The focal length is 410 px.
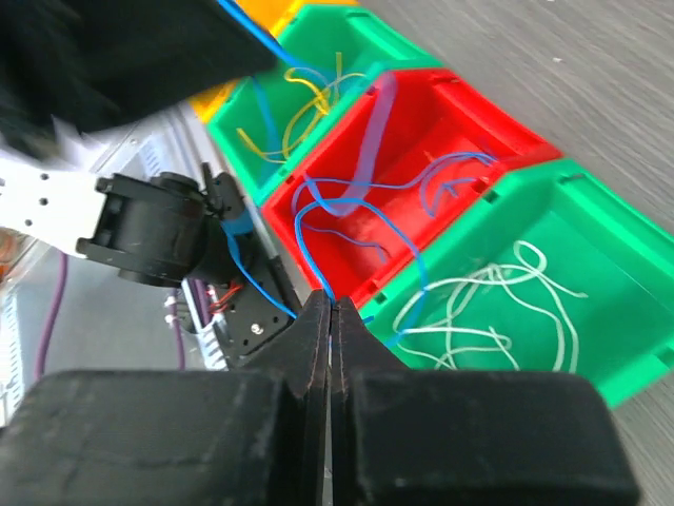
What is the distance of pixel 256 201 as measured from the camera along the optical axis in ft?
1.07

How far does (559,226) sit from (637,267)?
0.06m

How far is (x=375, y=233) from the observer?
1.154 feet

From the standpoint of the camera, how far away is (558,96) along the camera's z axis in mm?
303

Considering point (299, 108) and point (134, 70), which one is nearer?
point (134, 70)

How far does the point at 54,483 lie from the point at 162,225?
0.30 meters

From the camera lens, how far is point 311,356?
3.43 inches

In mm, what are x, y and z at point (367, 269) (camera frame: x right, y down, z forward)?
(24, 14, 347)

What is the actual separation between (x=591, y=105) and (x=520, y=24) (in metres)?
0.10

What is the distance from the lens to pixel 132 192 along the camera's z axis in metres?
0.30

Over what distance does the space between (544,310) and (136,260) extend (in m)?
0.29

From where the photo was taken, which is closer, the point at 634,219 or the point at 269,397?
the point at 269,397

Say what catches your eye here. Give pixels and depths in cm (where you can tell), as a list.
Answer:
- white cables (502,281)
- blue cable (299,229)
- red bin (463,105): 29.2 cm

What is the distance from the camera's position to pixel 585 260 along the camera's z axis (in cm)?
26.9

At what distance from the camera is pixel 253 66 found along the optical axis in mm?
168

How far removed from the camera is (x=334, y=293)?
27.5 cm

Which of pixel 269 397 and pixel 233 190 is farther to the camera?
pixel 233 190

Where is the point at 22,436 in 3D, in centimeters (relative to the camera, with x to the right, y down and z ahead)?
(-2.4, 1.4, 3.1)
